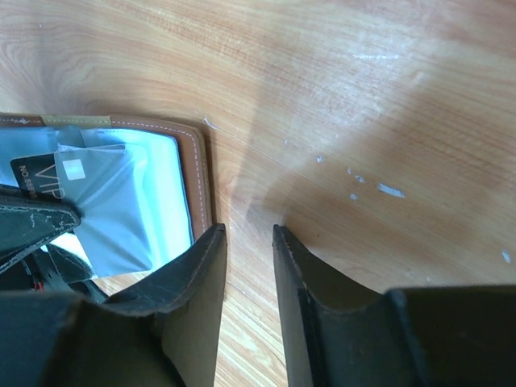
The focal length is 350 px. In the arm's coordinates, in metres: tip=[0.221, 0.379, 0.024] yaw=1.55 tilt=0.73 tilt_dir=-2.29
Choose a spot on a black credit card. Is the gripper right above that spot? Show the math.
Black credit card: at (43, 176)
Where the gripper would land: (254, 222)
Gap right in the picture ≈ -0.095 m
Gap up in the picture ≈ 0.017 m
Picture right, in the arm's axes = (cos(yaw), sin(yaw)) = (cos(1.55), sin(1.55)) = (0.021, 1.000)
Picture up, in the arm's axes = (-sin(yaw), cos(yaw)) = (-1.000, 0.021)
Move = gap right × picture right + gap up × picture up = -0.095 × (0.021, 1.000) + 0.017 × (-1.000, 0.021) = (-0.019, -0.095) m
Goal = tip + move = (0.221, 0.379) + (-0.019, -0.095) = (0.202, 0.284) m
Length of the move = √((-0.019)² + (-0.095)²) = 0.097 m
Lined up (within 0.02 m)? 0.097 ≥ 0.02, so no
